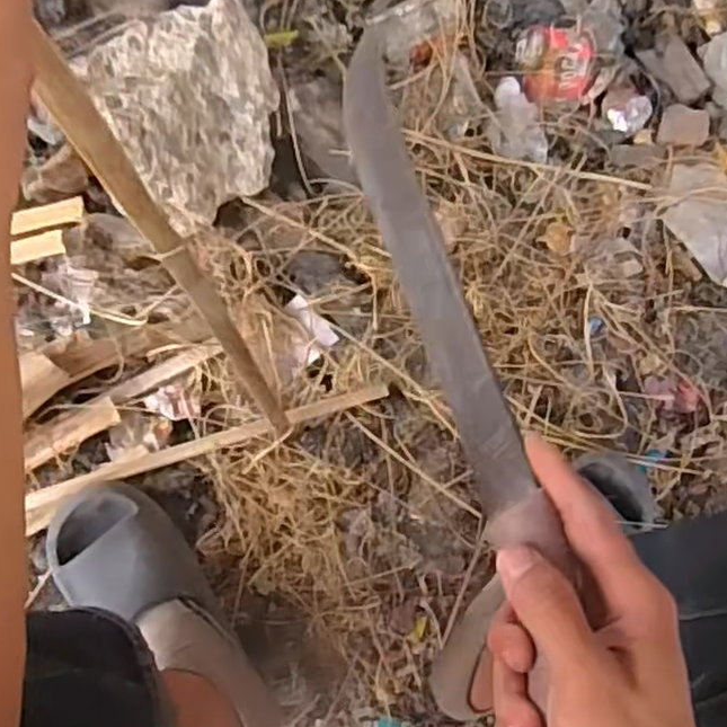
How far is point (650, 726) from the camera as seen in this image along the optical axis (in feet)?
0.831

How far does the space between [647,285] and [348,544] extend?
473mm

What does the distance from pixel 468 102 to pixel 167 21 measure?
336 millimetres

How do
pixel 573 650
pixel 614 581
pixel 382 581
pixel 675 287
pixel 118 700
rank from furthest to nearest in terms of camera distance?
pixel 675 287, pixel 382 581, pixel 118 700, pixel 614 581, pixel 573 650

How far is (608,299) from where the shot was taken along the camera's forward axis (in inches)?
35.28

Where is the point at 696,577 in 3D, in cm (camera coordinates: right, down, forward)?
(23.9, 15.4, 51.1)

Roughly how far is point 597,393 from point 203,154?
49.2 centimetres

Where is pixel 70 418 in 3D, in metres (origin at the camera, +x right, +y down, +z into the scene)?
(-0.290, 0.063, 0.809)

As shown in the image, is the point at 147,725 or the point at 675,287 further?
the point at 675,287

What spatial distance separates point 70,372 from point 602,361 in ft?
1.853

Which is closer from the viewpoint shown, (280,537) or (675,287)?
(280,537)

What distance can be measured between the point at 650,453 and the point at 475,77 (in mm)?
508

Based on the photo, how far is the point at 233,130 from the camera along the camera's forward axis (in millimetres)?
901

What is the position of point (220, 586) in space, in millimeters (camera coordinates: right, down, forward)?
(-144, 231, 772)

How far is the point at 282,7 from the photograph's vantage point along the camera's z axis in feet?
3.288

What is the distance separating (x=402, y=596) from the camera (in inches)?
29.94

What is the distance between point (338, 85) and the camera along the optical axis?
96.5 centimetres

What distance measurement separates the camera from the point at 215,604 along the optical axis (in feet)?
2.515

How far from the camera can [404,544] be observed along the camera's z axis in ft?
2.543

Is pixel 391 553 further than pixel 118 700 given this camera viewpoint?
Yes

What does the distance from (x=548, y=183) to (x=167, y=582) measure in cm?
62.3

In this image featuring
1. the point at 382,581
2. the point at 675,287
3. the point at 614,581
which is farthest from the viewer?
the point at 675,287

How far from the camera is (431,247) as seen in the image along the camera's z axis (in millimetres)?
405
